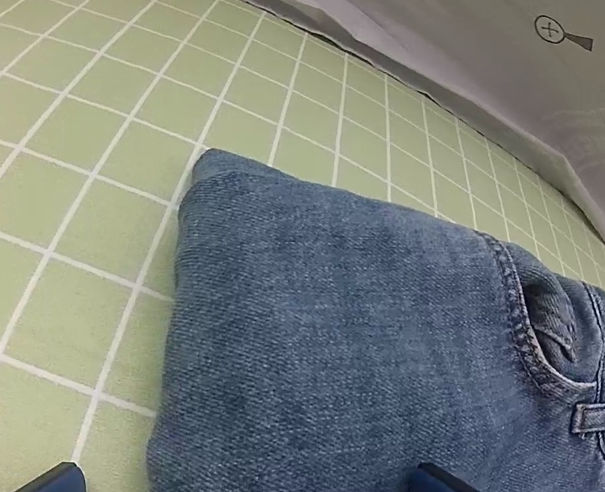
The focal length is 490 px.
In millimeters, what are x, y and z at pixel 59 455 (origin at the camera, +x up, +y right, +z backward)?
(-62, -74, -127)

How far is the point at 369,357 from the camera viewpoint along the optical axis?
146 mm

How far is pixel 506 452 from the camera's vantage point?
0.519ft

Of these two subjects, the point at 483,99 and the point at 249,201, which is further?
the point at 483,99

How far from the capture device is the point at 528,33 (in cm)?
35.4

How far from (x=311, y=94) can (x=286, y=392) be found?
9.34 inches

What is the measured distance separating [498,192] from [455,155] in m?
0.05

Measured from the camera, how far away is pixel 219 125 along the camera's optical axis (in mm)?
255

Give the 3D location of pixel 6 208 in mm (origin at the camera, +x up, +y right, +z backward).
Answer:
(20, -113, -168)

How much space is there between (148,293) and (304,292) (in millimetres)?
63

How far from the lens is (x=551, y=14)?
0.33m

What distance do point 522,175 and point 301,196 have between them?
34.3 centimetres

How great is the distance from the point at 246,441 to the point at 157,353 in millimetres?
57

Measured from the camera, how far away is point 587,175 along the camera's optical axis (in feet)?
1.45

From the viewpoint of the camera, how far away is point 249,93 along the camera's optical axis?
286 mm

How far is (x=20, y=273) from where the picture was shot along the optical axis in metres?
0.16

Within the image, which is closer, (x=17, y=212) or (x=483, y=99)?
(x=17, y=212)

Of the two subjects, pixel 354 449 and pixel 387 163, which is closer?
pixel 354 449

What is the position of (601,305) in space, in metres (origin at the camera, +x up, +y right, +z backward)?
(-0.020, 0.142, -0.201)

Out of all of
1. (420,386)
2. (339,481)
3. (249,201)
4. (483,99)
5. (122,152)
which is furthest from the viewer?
(483,99)

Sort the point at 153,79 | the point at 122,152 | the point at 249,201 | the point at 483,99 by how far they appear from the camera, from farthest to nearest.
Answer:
1. the point at 483,99
2. the point at 153,79
3. the point at 122,152
4. the point at 249,201

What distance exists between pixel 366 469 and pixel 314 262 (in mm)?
67

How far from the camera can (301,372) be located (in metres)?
0.14
